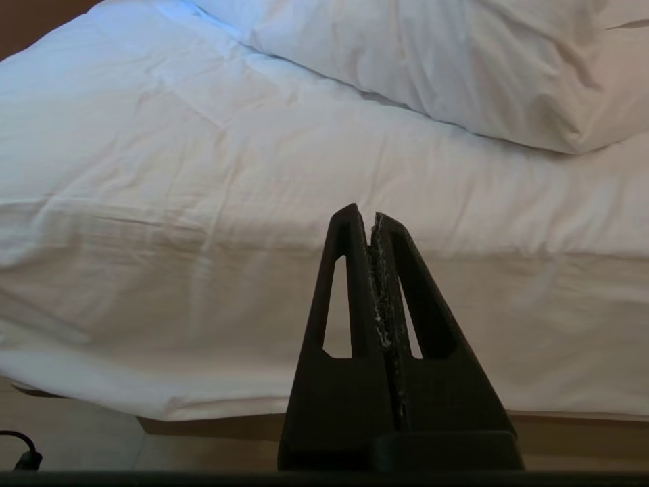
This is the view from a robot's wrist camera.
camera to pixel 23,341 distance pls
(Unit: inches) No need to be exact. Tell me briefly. The distance from the camera to pixel 23,341 is 21 inches.
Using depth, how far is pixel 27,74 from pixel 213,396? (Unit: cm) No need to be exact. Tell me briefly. A string stretched from pixel 27,74 to pixel 213,396 would measure 47 centimetres.
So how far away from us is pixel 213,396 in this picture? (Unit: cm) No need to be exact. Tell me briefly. The distance between the lens and pixel 213,396 is 51 centimetres.
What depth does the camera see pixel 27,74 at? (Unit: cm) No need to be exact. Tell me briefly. The camera sees pixel 27,74 at a depth of 57 centimetres.
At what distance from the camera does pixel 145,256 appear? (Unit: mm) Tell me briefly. Pixel 145,256 has a depth from the camera of 424 millimetres.
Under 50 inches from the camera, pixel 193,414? yes
